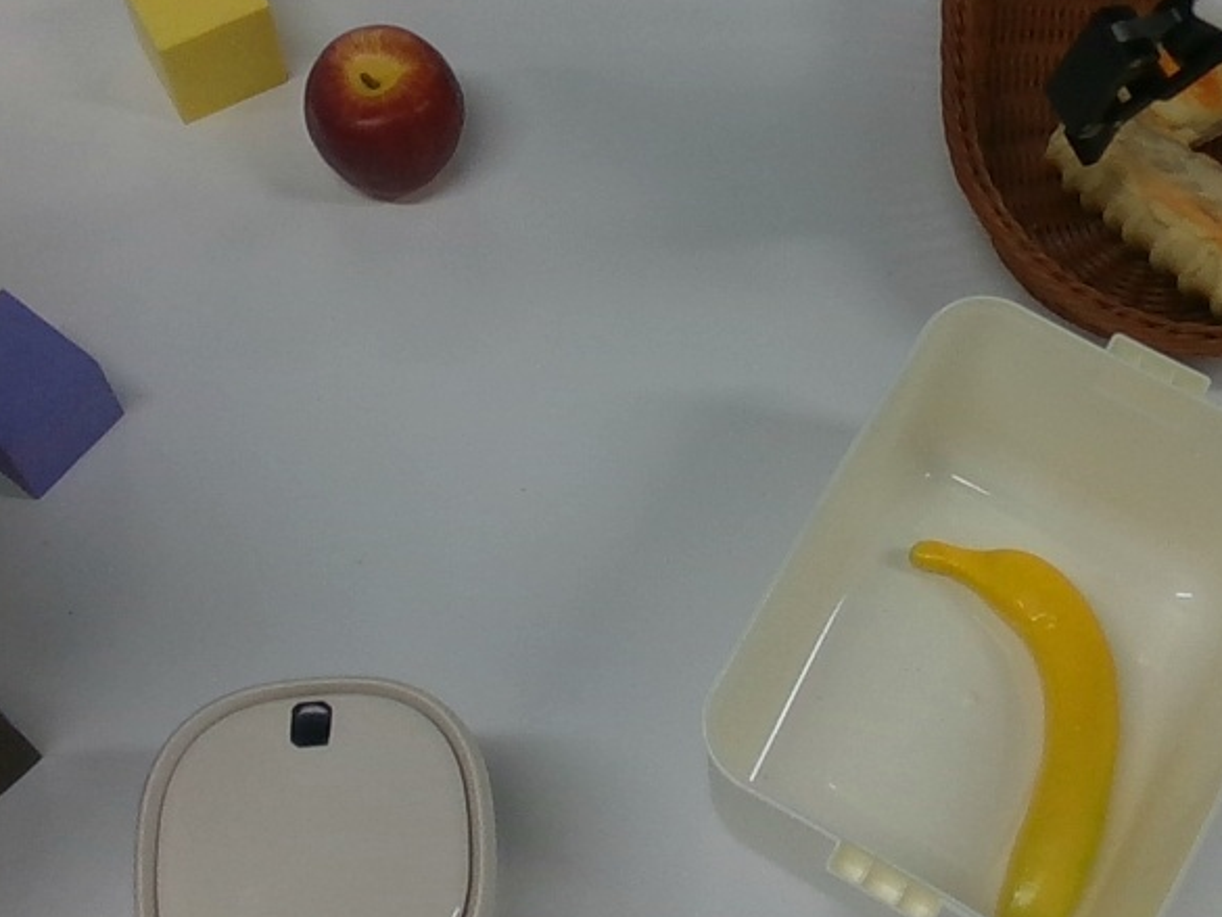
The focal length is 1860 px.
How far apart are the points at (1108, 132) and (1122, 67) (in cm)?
6.7
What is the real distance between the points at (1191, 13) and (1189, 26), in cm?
0.7
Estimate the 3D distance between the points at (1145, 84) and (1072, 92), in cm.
3.1
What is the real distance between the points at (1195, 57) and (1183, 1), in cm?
3.4
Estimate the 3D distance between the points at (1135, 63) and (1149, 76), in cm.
3.8
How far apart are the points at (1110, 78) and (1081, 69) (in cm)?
2.1
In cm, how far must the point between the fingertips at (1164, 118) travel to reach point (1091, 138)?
5.3
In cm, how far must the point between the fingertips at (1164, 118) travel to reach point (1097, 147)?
5.4
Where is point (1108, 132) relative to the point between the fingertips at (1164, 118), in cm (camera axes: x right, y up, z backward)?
-3.7, -1.3, 4.2
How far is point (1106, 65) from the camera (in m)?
0.778
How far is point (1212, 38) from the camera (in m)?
0.784
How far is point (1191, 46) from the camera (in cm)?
78.3
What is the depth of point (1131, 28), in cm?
77.1
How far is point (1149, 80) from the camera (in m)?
0.806
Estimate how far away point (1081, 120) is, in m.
0.806
